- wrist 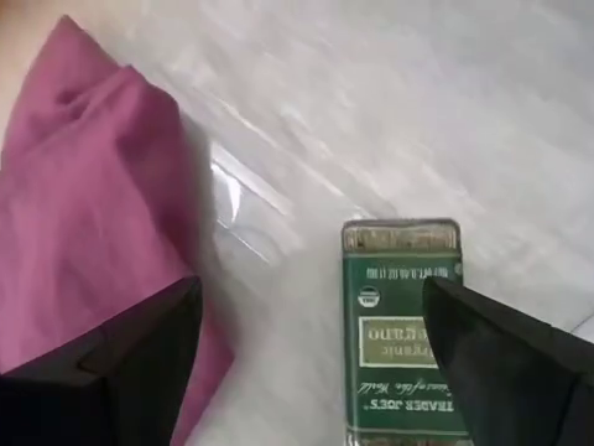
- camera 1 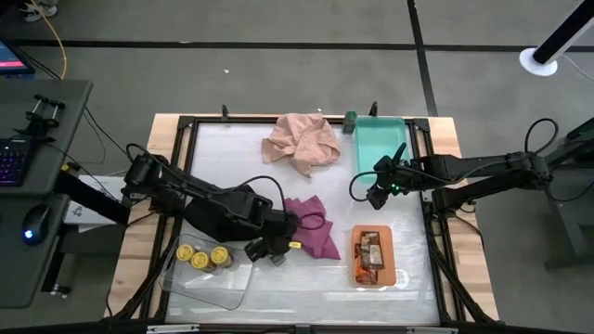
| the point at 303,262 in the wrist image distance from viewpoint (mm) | 184 |
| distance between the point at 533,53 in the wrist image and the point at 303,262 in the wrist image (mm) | 142 |
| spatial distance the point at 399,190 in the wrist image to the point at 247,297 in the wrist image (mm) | 85 |
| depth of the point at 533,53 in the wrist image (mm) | 187 |
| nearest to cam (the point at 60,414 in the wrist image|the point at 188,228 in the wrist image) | point at 60,414 in the wrist image |
